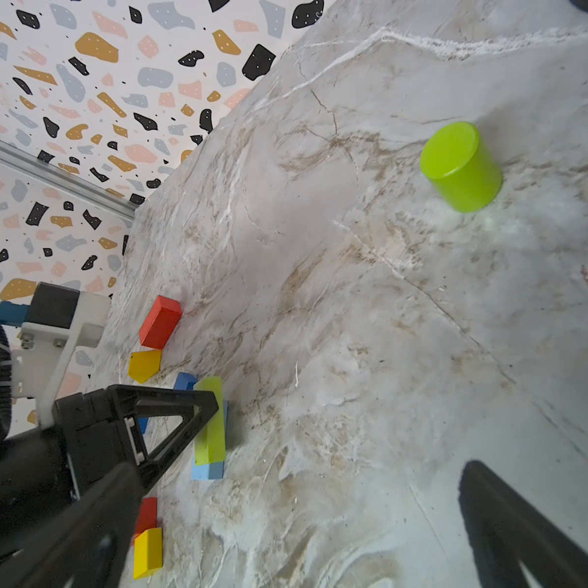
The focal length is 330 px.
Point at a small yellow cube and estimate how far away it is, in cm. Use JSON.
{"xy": [148, 544], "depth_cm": 30.6}
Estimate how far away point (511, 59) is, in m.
0.196
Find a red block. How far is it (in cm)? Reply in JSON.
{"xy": [164, 315], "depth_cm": 42.7}
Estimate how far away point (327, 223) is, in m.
0.275
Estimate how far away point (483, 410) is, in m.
0.154
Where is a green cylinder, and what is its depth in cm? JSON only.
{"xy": [458, 166], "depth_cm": 15.9}
